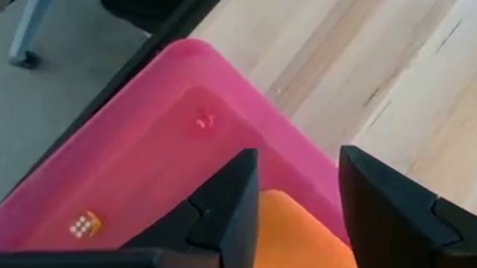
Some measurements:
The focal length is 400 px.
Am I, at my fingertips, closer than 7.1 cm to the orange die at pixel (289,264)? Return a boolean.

True

